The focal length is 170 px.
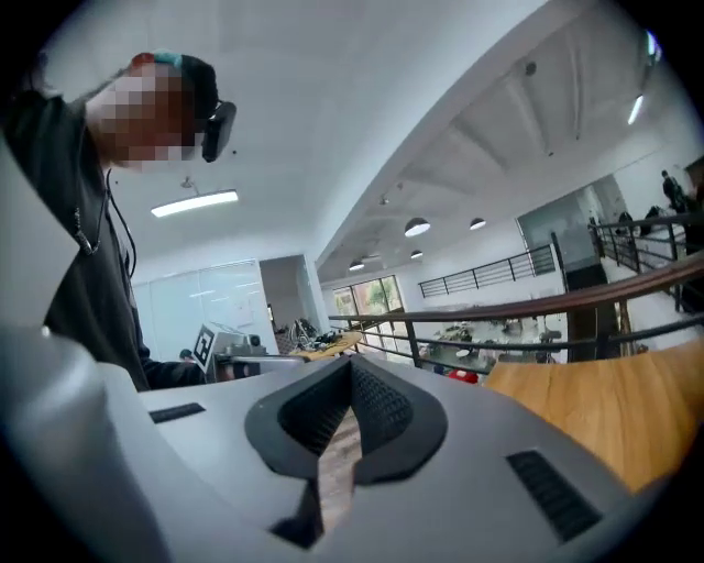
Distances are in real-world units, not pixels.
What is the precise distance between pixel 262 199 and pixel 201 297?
212.1 centimetres

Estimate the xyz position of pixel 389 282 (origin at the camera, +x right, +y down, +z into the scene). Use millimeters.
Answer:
(2066, 22, 8164)

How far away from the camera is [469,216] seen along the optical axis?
16.419 ft

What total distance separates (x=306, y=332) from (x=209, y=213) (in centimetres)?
293.5

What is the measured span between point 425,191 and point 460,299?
4726 mm

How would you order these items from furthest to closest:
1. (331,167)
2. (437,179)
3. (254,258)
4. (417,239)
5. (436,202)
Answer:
(417,239) > (436,202) > (437,179) > (254,258) > (331,167)

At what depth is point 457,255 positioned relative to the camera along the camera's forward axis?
19.807 feet

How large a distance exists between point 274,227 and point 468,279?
686.7 centimetres

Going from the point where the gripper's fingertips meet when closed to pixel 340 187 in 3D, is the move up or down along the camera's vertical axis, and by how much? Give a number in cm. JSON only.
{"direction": "up", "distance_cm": 115.0}

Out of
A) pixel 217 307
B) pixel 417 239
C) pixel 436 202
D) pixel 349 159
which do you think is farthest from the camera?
pixel 417 239

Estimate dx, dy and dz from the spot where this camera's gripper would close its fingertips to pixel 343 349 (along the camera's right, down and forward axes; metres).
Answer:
(-0.043, 0.650, 1.553)

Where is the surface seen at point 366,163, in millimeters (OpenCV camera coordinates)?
(158, -1023, 1258)

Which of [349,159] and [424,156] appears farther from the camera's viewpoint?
[424,156]

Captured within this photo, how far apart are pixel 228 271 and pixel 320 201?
203.2 cm

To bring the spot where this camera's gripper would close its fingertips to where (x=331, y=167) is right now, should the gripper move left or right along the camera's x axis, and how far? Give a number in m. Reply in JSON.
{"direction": "left", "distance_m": 0.208}

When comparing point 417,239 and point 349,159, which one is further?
point 417,239

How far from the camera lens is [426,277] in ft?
25.564

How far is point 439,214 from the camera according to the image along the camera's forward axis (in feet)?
17.574

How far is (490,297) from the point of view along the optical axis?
16.545 ft

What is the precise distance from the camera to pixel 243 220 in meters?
2.830

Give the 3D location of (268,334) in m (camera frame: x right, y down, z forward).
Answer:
(-1.389, 0.930, 2.679)

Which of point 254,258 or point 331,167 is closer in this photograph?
point 331,167

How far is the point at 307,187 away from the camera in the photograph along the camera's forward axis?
9.305 ft

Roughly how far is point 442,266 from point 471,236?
6.042ft

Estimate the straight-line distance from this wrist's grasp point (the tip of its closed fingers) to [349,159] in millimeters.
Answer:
1908

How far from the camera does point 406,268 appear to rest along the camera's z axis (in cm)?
816.1

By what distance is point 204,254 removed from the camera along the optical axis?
2.449 metres
